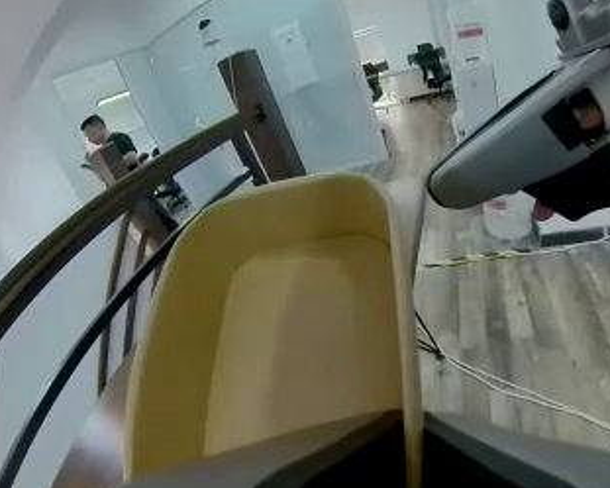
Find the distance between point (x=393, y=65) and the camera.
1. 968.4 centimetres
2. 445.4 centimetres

2.

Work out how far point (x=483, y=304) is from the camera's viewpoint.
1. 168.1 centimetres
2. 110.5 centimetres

2.

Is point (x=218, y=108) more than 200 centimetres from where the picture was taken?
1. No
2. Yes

2.

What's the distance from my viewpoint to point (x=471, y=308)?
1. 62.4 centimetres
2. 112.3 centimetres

2.

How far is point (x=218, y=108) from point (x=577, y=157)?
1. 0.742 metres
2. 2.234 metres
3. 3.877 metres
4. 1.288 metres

3.

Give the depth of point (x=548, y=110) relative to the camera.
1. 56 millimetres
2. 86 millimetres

2.

